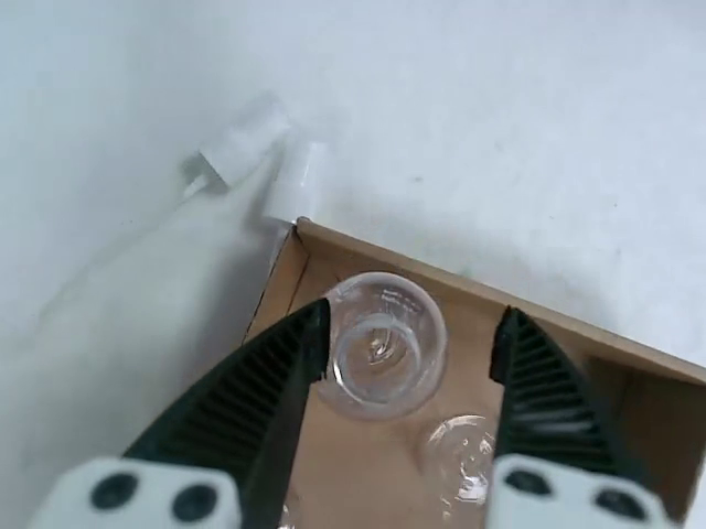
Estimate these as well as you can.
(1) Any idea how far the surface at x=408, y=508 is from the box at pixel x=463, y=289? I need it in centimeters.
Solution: 10.8 cm.
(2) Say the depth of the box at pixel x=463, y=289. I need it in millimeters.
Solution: 183 mm.
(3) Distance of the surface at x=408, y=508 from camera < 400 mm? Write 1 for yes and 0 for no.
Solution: 1
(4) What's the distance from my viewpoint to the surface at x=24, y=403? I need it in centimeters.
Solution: 23.0 cm.
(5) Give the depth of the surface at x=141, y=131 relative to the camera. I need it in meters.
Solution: 0.250 m.
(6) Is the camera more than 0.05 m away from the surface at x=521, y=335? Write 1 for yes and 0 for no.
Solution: 1
